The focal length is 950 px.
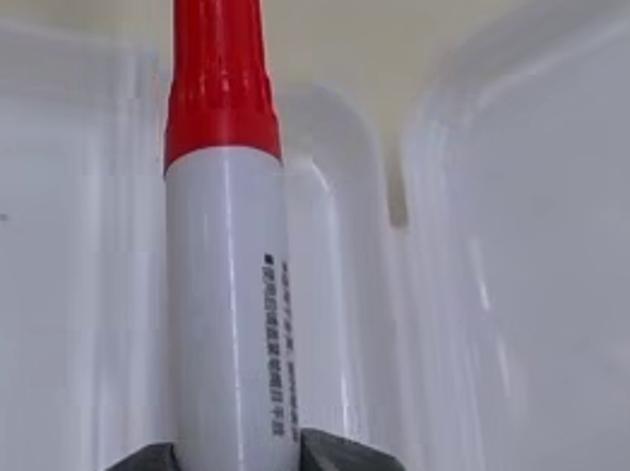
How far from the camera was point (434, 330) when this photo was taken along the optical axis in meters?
0.185

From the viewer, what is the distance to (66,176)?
6.99 inches

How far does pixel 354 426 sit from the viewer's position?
0.173 meters

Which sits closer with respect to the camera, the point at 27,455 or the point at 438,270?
the point at 27,455

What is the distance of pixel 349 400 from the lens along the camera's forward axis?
0.176 m

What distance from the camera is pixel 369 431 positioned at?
173mm

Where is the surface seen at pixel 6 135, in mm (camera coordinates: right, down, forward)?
(-58, -19, 177)

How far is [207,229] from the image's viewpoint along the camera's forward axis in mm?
98

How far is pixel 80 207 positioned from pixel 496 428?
88 mm

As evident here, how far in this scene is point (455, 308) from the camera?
190mm

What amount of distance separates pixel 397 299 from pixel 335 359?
0.060ft

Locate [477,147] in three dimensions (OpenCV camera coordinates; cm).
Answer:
(3.4, -1.8, 21.5)

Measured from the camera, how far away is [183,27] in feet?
0.365

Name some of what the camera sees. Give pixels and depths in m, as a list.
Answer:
- white barrel (232,275): 0.096 m

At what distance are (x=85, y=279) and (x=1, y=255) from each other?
0.016 m

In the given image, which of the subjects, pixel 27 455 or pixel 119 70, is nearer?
pixel 27 455

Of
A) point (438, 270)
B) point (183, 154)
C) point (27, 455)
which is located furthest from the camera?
point (438, 270)

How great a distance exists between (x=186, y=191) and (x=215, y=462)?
30 millimetres
